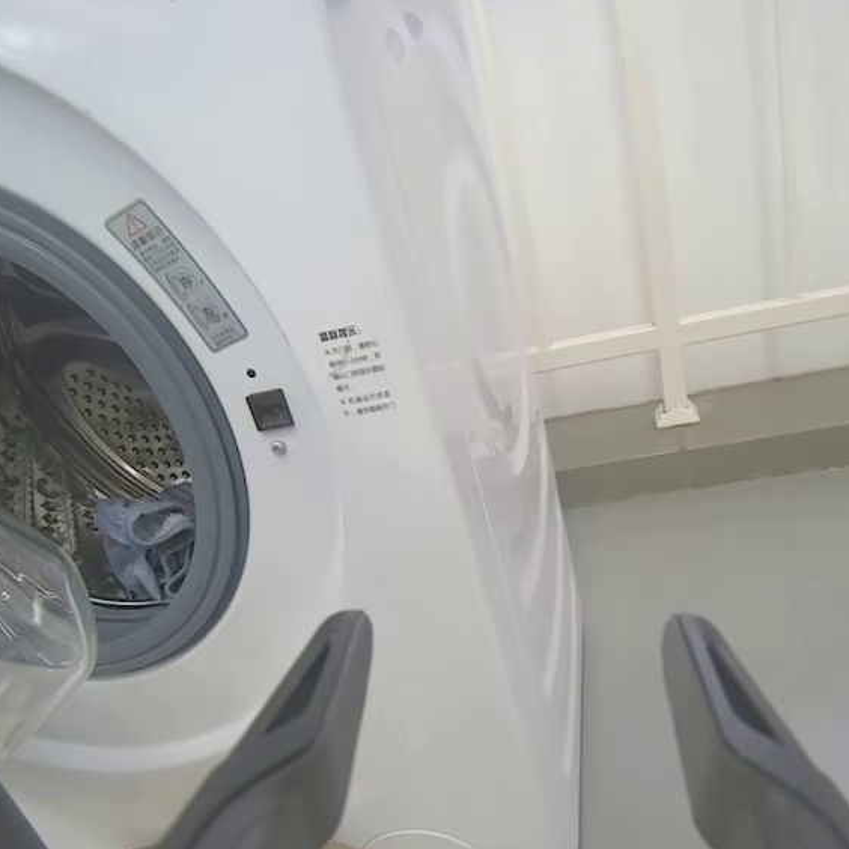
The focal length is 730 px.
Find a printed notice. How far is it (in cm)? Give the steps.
Location: (351, 354)
Opposite edges: (346, 327), (368, 416)
Apparent size = √((368 − 346)² + (416 − 327)²) = 92 px
Actual size ≈ 4.6 cm
Distance from the camera = focal length × actual size ÷ apparent size = 730 × 4.6 ÷ 92 = 36.5 cm
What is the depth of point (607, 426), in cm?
118.5
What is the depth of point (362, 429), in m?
0.383
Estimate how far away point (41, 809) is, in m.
0.564
